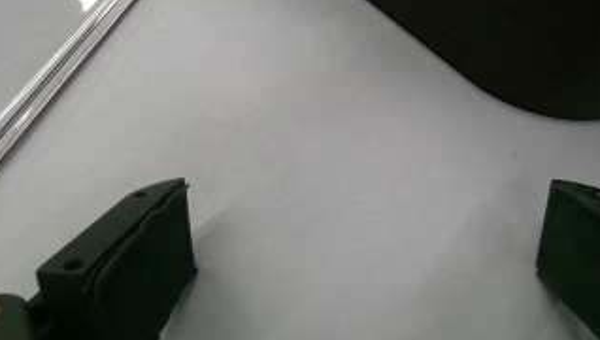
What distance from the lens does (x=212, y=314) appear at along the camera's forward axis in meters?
0.098

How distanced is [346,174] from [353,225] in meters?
0.015

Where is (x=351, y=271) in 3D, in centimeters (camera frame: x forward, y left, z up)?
(10.0, -1.3, -2.5)

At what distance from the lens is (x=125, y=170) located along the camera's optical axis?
11.8cm

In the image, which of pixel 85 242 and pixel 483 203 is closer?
pixel 85 242

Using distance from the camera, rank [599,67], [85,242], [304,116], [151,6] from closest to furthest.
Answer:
[85,242] → [599,67] → [304,116] → [151,6]

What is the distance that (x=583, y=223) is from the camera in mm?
72

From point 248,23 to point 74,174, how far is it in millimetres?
72

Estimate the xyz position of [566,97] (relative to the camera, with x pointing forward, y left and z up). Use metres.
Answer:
(0.106, -0.072, 0.020)

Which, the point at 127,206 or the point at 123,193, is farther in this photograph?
the point at 123,193

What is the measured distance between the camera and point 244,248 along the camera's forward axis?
4.12 inches

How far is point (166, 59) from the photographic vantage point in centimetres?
13.7

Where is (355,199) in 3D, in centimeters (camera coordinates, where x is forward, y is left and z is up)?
(10.9, -1.5, -0.8)

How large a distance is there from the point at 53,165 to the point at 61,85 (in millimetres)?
29

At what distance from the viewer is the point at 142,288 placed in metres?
0.071

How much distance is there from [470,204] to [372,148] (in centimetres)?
3.1

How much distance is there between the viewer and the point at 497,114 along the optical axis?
0.118 meters

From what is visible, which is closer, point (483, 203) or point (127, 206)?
point (127, 206)

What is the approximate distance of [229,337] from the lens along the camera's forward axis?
95mm

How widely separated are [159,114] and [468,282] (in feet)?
0.324

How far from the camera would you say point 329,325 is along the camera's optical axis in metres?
0.094

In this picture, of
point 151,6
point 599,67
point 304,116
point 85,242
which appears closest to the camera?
point 85,242

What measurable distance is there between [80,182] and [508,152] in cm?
12.0
